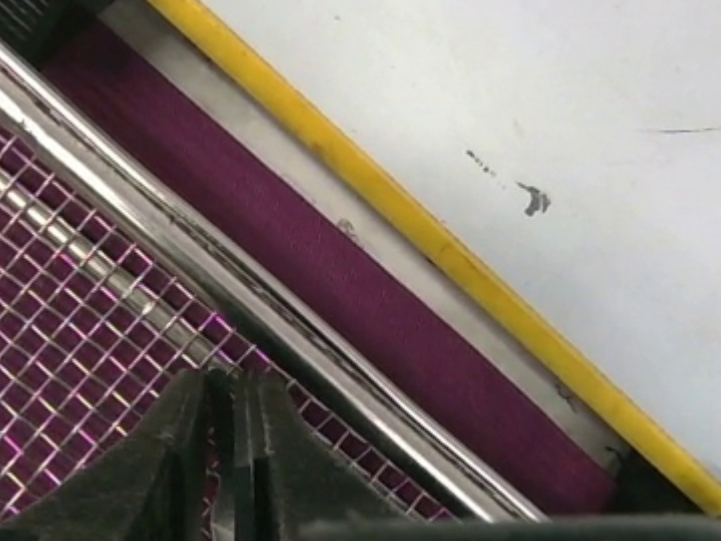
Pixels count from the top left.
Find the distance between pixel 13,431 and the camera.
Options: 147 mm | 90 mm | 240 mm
147 mm
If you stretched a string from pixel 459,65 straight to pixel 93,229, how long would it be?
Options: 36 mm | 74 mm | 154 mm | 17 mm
74 mm
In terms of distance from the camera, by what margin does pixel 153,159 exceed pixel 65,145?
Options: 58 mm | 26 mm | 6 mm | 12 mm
58 mm
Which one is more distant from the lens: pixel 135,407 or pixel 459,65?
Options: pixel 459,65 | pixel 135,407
pixel 135,407
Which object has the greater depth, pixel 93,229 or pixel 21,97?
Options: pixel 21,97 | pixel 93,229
pixel 93,229
